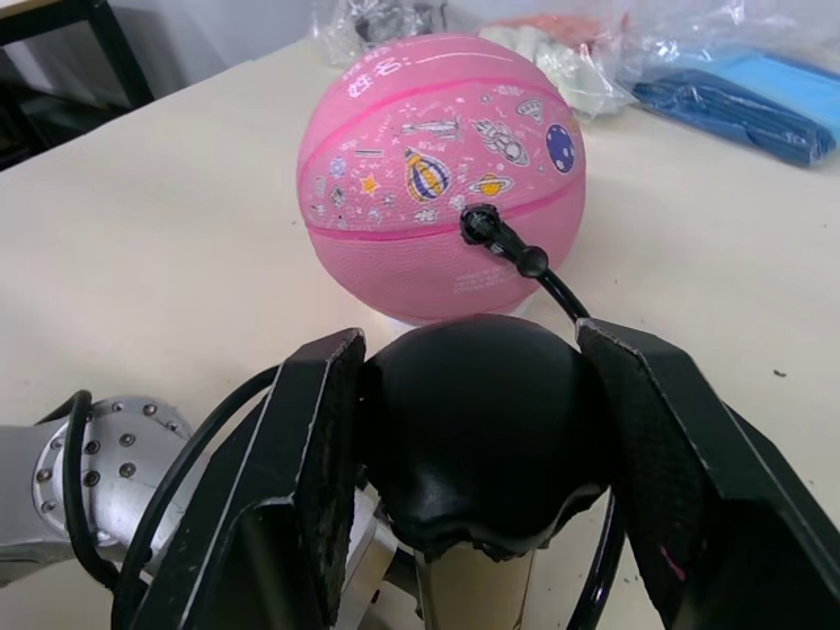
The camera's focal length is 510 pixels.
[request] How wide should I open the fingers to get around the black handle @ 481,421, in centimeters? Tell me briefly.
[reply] Edge to edge, the black handle @ 481,421 spans 4.0 cm.
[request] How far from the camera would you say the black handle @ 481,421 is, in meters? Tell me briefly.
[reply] The black handle @ 481,421 sits 0.077 m from the camera.
